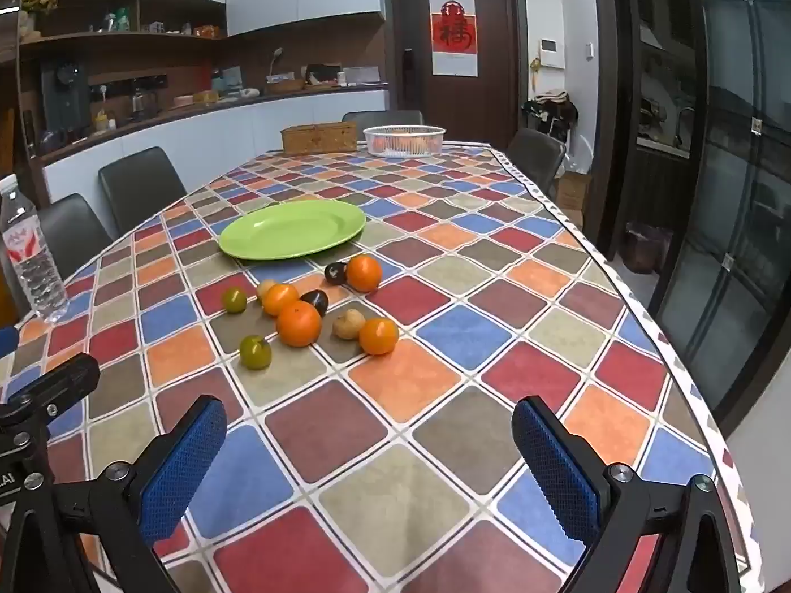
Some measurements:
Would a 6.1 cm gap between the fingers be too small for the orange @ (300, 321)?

No

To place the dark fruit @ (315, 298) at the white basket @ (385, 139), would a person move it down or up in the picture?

Up

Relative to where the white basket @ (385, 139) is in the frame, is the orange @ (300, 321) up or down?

Down

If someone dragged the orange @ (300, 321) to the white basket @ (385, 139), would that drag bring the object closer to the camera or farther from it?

Farther

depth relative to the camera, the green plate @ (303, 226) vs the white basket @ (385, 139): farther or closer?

Closer

